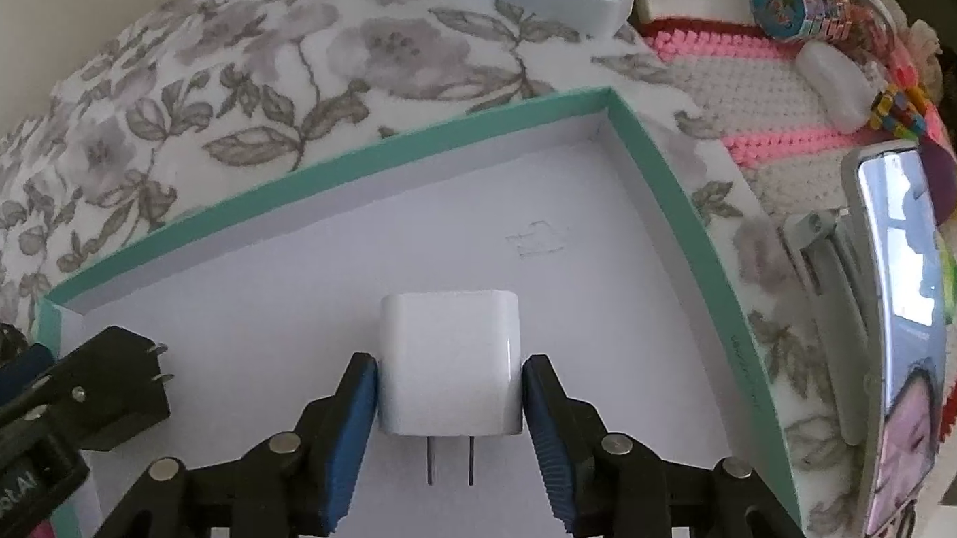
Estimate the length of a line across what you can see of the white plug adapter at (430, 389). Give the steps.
Real size ≈ 3.9 cm
Endpoints: (379, 391), (521, 386)
Apparent size = √((521 − 379)² + (391 − 386)²) = 142 px
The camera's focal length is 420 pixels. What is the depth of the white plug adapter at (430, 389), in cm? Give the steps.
Distance from the camera = focal length × real size ÷ apparent size = 420 × 3.9 ÷ 142 = 11.5 cm
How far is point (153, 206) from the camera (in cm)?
19.0
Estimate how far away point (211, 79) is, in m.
0.21
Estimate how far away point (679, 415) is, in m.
0.12
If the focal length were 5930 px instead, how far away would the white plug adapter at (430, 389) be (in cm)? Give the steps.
Distance from the camera = focal length × real size ÷ apparent size = 5930 × 3.9 ÷ 142 = 162.9 cm
